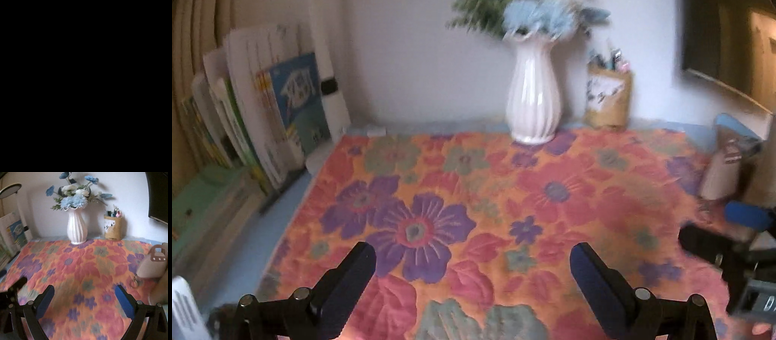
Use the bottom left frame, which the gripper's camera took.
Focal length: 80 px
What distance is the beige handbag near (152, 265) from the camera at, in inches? 6
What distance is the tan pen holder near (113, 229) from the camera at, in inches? 13
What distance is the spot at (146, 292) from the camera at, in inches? 6
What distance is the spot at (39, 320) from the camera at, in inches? 5
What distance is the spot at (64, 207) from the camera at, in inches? 11
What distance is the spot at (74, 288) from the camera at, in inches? 7
